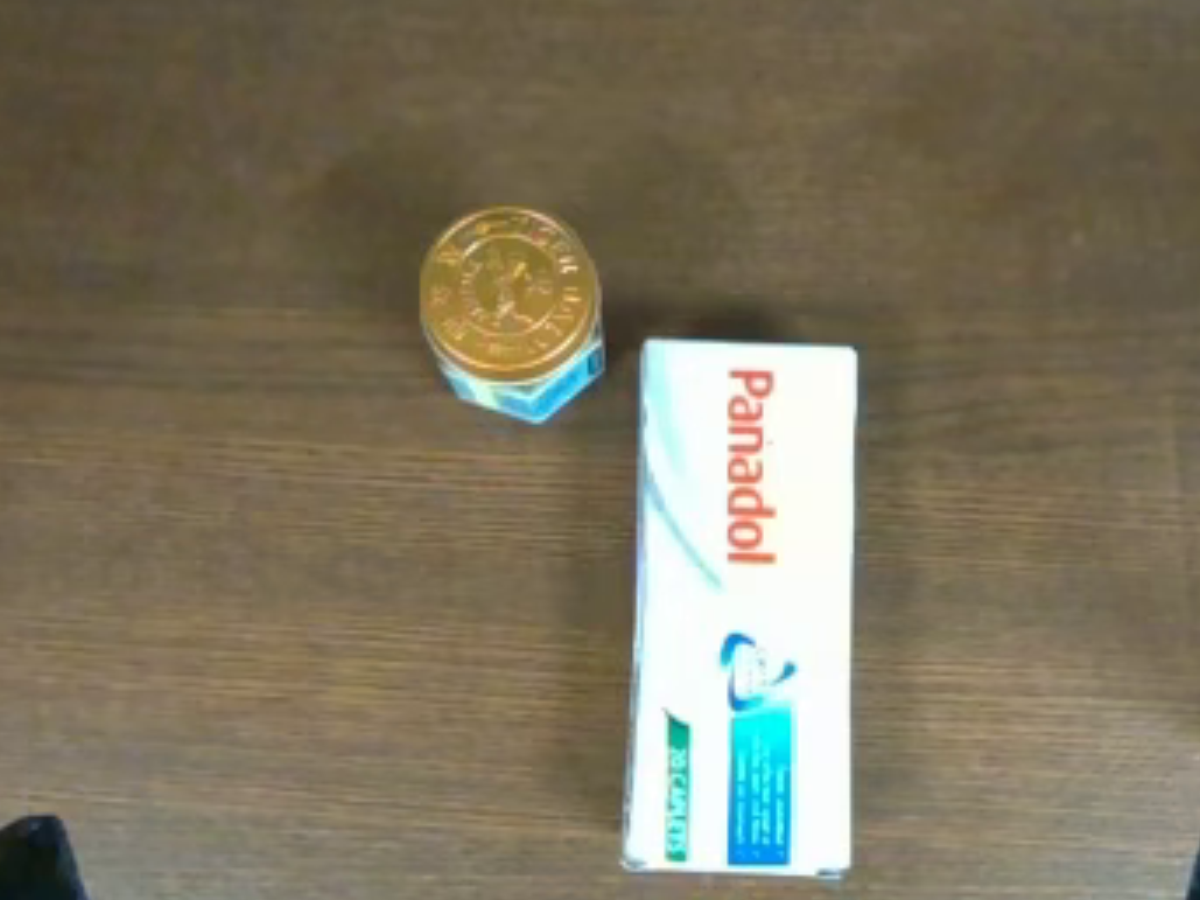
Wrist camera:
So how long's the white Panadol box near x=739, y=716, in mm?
119
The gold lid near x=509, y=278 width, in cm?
3.9
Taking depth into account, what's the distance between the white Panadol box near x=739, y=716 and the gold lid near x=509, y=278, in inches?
4.3
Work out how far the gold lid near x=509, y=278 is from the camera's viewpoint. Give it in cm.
24.8
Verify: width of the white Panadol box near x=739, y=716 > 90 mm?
no
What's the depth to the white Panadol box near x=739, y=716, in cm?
25.4
